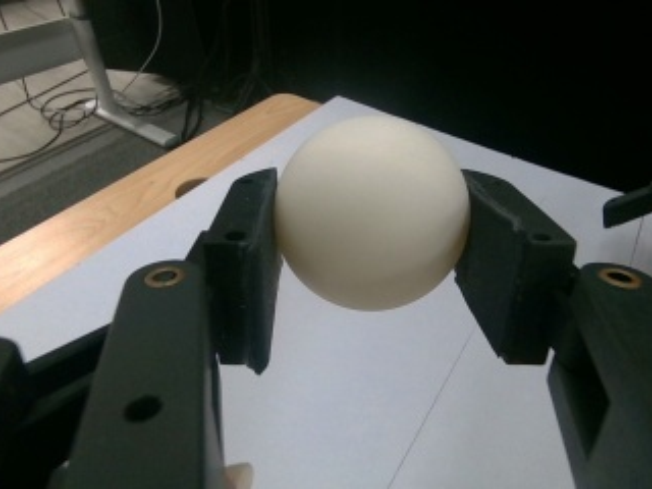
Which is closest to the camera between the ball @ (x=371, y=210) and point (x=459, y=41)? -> The ball @ (x=371, y=210).
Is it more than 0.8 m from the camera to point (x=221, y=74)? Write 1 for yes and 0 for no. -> 1
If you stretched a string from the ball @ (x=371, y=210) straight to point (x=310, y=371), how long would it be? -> 0.237 m.
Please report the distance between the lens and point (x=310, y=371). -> 0.306 m.
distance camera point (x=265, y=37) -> 1.489 m.
